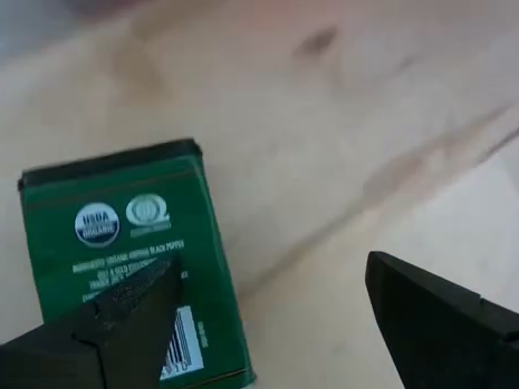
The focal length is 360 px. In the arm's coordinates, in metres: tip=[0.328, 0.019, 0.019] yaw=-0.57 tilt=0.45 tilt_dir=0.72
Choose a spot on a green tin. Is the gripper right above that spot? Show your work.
Green tin: pixel (126, 201)
Going straight down, the gripper lands at: (256, 260)
Gap right in the picture ~ -0.043 m
Gap up in the picture ~ 0.019 m
Picture right, in the arm's axes = (cos(yaw), sin(yaw)) = (cos(-0.57), sin(-0.57)) = (0.842, -0.540)
Picture up, in the arm's axes = (-sin(yaw), cos(yaw)) = (0.540, 0.842)
Move = gap right * picture right + gap up * picture up = -0.043 * (0.842, -0.540) + 0.019 * (0.540, 0.842) = (-0.026, 0.039) m
New position = tip + move = (0.328, 0.019) + (-0.026, 0.039) = (0.302, 0.058) m
Distance to move = sqrt((-0.026)**2 + 0.039**2) = 0.047 m
Lined up (within 0.02 m)? 0.047 >= 0.02, so no
